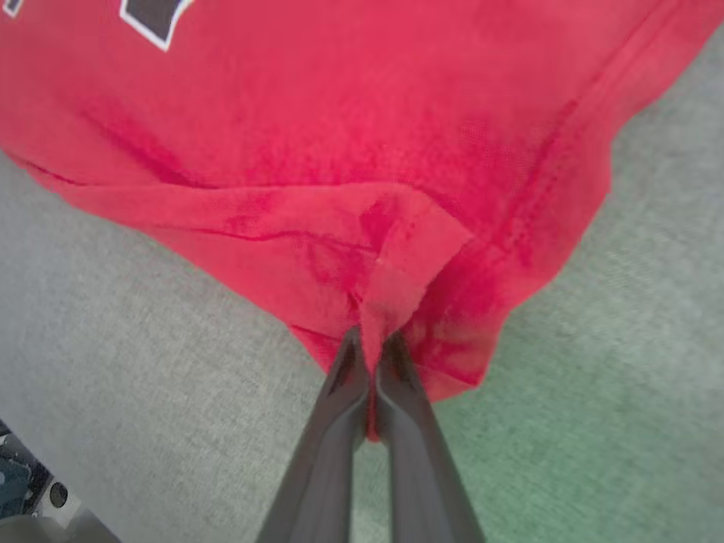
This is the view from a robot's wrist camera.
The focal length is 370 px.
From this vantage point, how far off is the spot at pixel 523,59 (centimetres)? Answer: approximately 10.0 cm
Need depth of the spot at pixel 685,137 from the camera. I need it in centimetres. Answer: approximately 9.8 cm
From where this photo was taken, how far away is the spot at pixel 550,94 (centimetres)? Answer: approximately 9.8 cm
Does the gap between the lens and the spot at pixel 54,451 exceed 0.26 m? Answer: nope
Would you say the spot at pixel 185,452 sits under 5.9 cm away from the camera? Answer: nope
